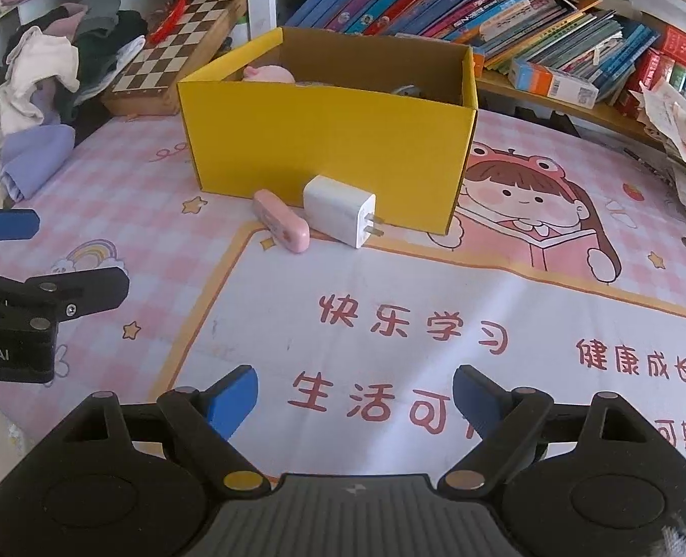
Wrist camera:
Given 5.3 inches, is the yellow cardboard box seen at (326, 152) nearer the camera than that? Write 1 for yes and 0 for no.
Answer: 0
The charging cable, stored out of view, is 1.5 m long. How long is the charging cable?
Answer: The charging cable is 1.5 m long.
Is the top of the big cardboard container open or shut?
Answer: open
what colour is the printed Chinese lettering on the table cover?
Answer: reddish brown
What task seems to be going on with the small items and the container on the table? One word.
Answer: packing
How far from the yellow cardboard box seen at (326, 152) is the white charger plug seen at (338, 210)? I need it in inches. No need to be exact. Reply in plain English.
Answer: The yellow cardboard box seen at (326, 152) lies at a distance from the white charger plug seen at (338, 210) of about 2 inches.
